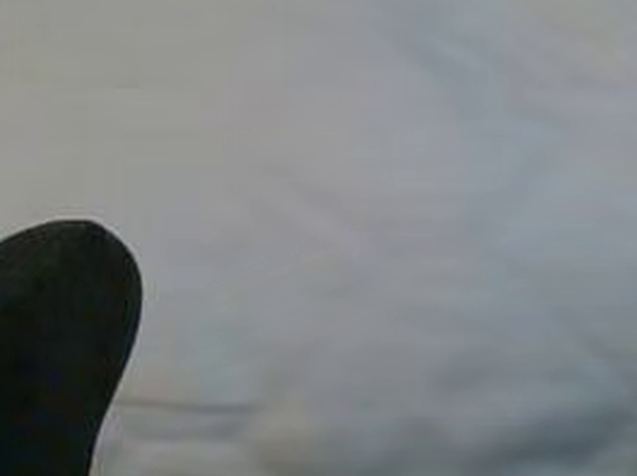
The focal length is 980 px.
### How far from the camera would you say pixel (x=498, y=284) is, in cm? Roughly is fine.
38 centimeters or so.

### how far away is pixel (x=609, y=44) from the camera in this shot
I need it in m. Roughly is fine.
About 0.47 meters.

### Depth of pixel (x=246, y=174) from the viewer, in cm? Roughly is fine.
41 centimeters from the camera.

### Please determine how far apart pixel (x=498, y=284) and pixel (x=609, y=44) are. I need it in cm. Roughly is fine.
roughly 16 centimeters

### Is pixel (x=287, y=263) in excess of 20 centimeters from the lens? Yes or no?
Yes

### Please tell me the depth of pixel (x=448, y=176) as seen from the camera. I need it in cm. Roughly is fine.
I'd estimate 41 centimeters.

